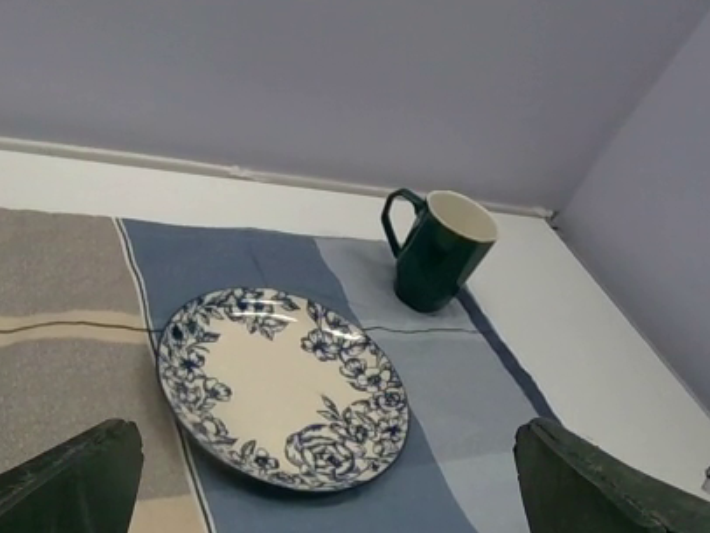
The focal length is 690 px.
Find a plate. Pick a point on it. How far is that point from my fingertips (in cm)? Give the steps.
Where the fingertips would meet: pixel (327, 425), depth ≈ 14.9 cm
Plate: pixel (284, 385), depth ≈ 57.4 cm
Ahead = object depth − fingertip depth = 57.4 − 14.9 = 42.5 cm
Right of the fingertips ≈ -5.3 cm
Down from the fingertips ≈ 1.3 cm
Distance = √(ahead² + right² + down²) = √(42.5² + (-5.3)² + 1.3²) = 42.8 cm
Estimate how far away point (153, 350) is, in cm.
54.2
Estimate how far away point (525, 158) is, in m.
0.987
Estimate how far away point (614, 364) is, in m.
0.833
